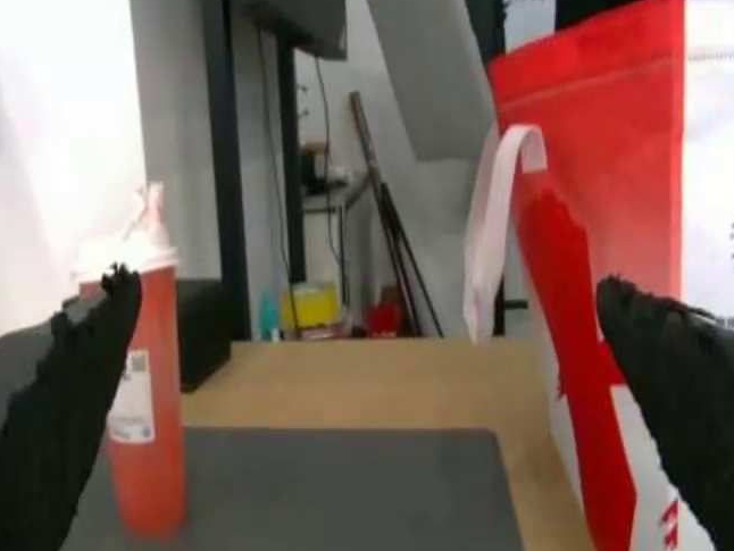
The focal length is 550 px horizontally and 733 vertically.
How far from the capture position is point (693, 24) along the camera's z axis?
0.302m

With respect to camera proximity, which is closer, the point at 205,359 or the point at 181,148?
the point at 205,359

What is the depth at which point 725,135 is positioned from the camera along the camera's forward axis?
11.89 inches

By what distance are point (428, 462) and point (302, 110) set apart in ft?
8.465

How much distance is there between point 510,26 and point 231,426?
2.412m

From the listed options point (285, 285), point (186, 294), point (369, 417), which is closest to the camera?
point (369, 417)

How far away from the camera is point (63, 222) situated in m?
0.915

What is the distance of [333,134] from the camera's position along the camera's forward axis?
10.282 ft

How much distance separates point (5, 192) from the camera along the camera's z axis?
0.920 meters

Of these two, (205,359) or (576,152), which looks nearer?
(576,152)

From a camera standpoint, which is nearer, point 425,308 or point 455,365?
point 455,365

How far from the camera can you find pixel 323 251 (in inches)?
77.18

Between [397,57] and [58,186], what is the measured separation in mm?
1385

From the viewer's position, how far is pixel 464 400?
0.676 meters

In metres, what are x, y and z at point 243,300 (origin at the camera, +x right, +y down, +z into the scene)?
(-0.242, 0.037, 1.055)

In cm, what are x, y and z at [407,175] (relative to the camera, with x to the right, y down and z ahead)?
(22.3, -42.8, 318.2)

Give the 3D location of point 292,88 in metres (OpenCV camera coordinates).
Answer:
(-0.208, -0.387, 1.510)

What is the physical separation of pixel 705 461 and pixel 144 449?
427 mm

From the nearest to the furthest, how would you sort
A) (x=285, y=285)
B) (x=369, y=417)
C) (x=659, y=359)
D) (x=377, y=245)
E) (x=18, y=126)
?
(x=659, y=359), (x=369, y=417), (x=18, y=126), (x=285, y=285), (x=377, y=245)

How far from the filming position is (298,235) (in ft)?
5.191

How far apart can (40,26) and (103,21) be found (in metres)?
0.118

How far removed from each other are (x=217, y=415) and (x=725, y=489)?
2.066 ft

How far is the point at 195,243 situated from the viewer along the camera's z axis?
1065mm
